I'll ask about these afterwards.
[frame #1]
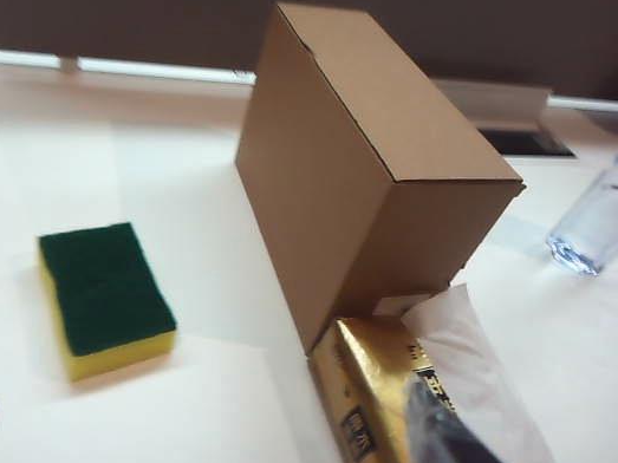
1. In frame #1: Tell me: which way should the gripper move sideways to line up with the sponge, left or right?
left
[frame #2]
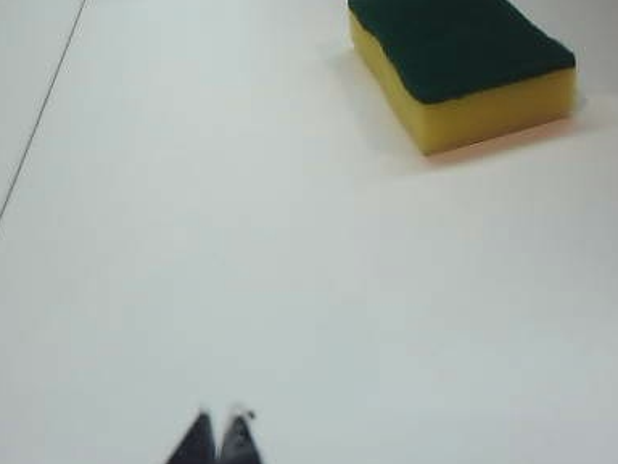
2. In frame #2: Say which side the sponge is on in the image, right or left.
right
